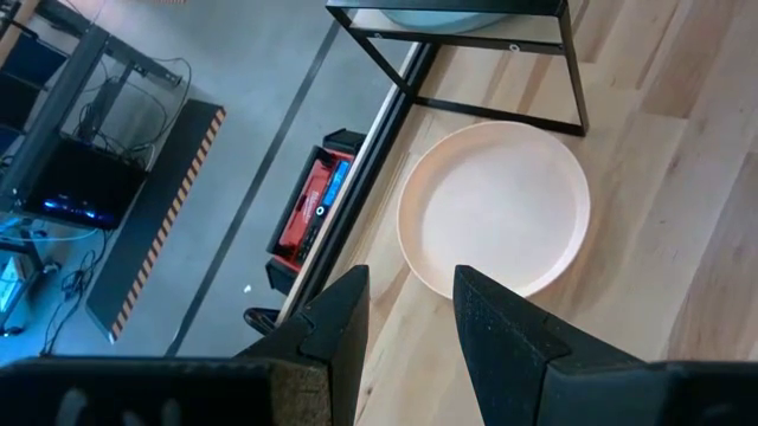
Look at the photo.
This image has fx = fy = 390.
the pale pink plate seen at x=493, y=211 horizontal side vs hand:
Right.
forward reach from the jaw tips to the pale pink plate:
10.6 in.
